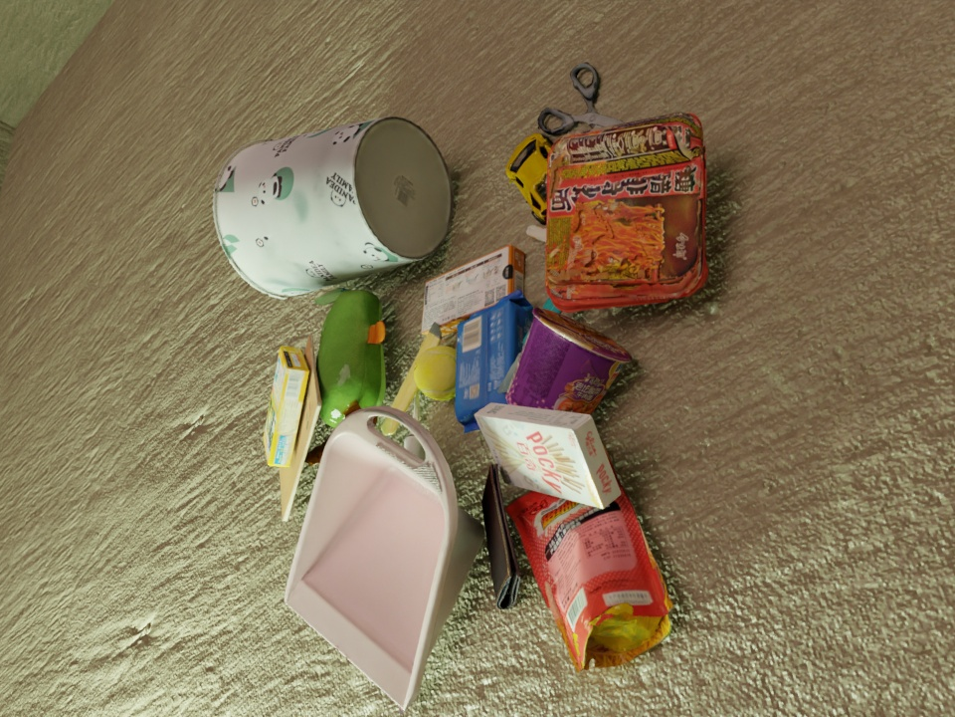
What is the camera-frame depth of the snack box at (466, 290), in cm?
111.8
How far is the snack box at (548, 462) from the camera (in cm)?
87.0
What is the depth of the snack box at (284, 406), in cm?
120.6
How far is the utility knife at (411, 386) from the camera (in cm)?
111.5
